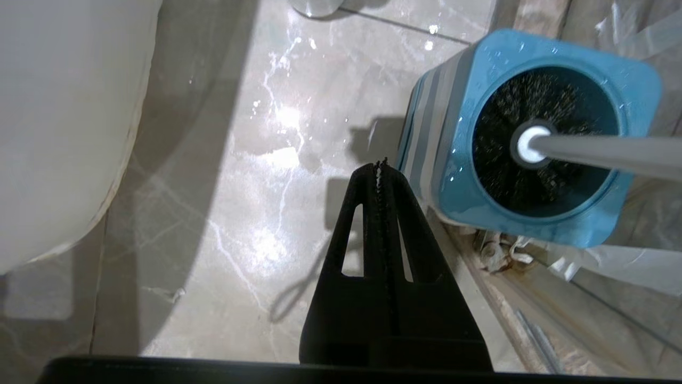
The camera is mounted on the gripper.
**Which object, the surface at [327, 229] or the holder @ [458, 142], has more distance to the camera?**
the surface at [327, 229]

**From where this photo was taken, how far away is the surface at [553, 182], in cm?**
about 17.9cm

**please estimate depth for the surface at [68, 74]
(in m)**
about 0.234m

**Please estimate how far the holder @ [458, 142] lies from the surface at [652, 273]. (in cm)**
about 11.0cm

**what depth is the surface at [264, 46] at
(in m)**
about 0.313m

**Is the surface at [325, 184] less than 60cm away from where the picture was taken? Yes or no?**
yes

